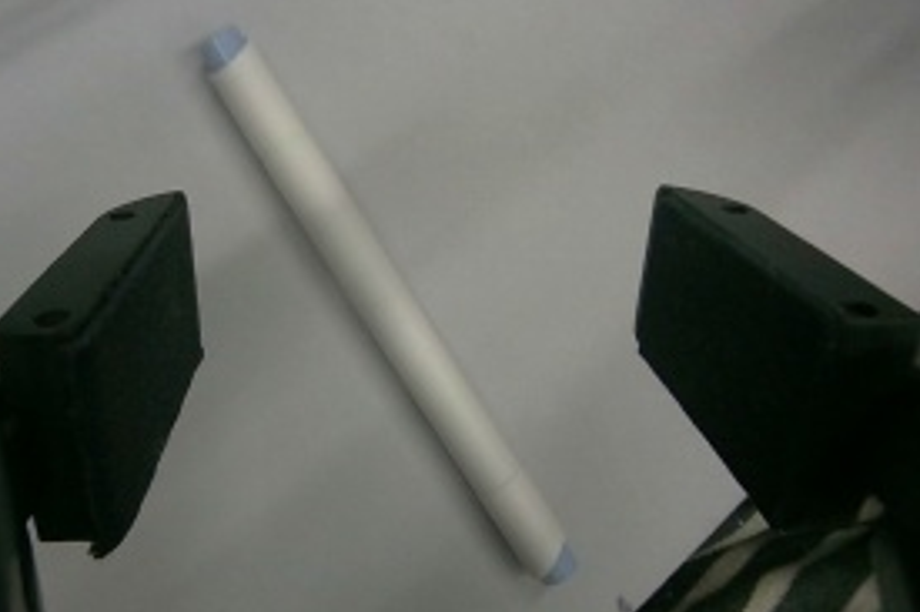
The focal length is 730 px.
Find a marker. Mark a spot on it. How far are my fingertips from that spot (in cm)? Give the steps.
Where the fingertips would meet: pixel (436, 284), depth: about 11.2 cm
Marker: pixel (309, 185), depth: about 16.6 cm
Ahead = object depth - fingertip depth = 16.6 - 11.2 = 5.4 cm
Right of the fingertips: about -2.4 cm
Down from the fingertips: about -2.1 cm
Straight-line distance = sqrt(ahead^2 + right^2 + down^2) = sqrt(5.4^2 + (-2.4)^2 + (-2.1)^2) = 6.3 cm
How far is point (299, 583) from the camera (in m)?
0.163
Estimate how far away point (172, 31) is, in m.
0.168
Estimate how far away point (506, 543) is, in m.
0.176
